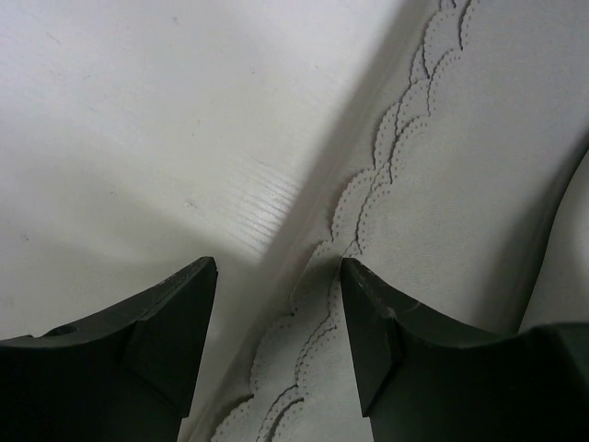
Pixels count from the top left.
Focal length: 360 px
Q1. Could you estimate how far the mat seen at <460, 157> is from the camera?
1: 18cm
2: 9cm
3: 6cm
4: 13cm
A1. 1

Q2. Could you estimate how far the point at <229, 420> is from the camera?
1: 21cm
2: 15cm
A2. 2

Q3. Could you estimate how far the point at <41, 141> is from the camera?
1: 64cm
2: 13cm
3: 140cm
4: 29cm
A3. 2

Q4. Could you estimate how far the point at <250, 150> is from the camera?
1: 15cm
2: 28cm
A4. 1

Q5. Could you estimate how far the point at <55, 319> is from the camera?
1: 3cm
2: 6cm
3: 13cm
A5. 3

